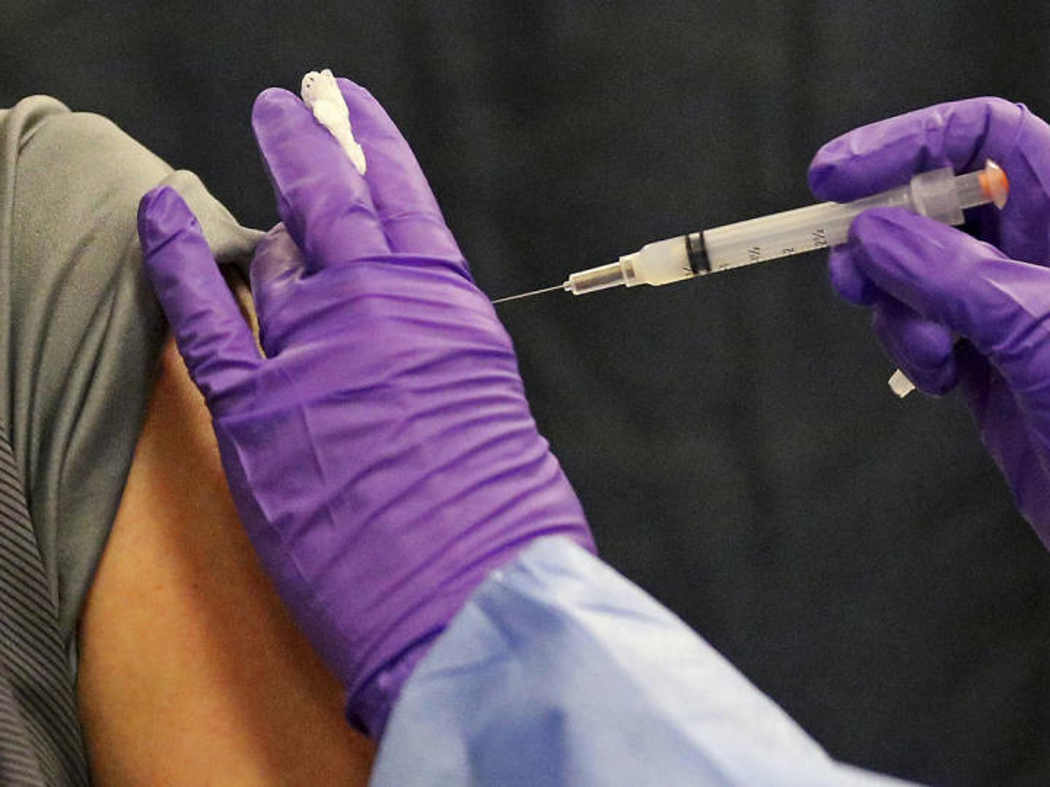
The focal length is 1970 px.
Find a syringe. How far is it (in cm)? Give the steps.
Location: (786, 230)
Edge pixels: (493, 300), (1005, 178)
Apparent span = sqrt((1005 - 493)^2 + (300 - 178)^2) = 526 px
Actual span: about 16.3 cm
Depth = focal length * actual span / apparent span = 1970 * 16.3 / 526 = 61.0 cm
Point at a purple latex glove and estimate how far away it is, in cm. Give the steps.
Location: (360, 401)
Edge pixels: (273, 92), (378, 733)
Apparent span = sqrt((378 - 273)^2 + (733 - 92)^2) = 650 px
Actual span: about 17.8 cm
Depth = focal length * actual span / apparent span = 1970 * 17.8 / 650 = 53.9 cm
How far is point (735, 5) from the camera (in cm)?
77.0
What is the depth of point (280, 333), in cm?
54.9
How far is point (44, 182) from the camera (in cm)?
56.5
